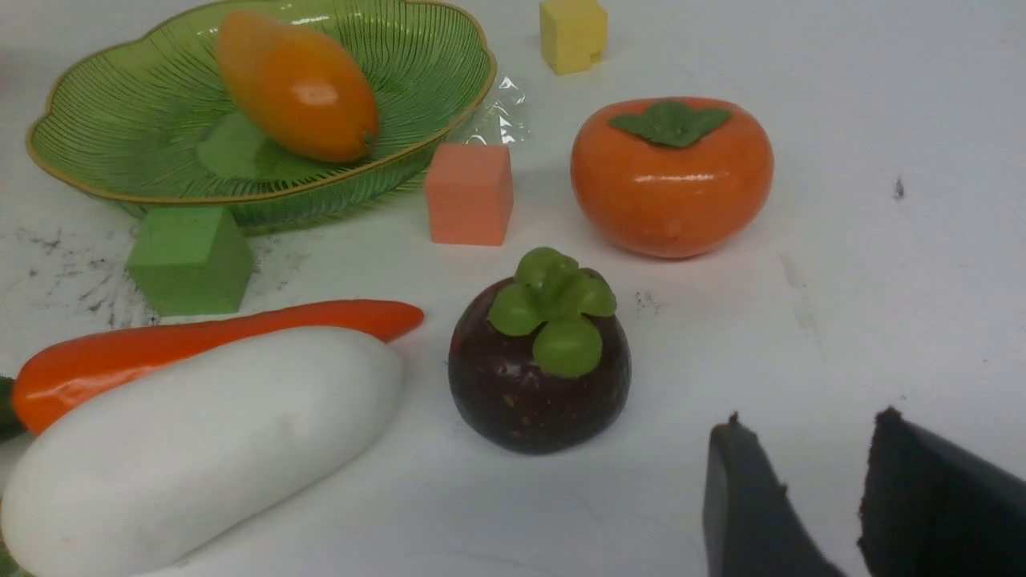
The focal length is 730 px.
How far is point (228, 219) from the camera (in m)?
0.315
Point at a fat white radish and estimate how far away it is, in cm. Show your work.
Pixel: (197, 443)
Opposite edges: (158, 371), (242, 520)
Apparent size = sqrt((242 - 158)**2 + (520 - 371)**2) = 171 px
Real size ~ 5.4 cm
Depth = focal length * real size / apparent size = 730 * 5.4 / 171 = 23.1 cm
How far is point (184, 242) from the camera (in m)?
0.300
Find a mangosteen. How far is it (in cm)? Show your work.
Pixel: (539, 353)
Opposite edges: (469, 425), (615, 298)
Apparent size = sqrt((615 - 469)**2 + (425 - 298)**2) = 194 px
Real size ~ 6.4 cm
Depth = focal length * real size / apparent size = 730 * 6.4 / 194 = 24.1 cm
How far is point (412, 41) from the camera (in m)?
0.460
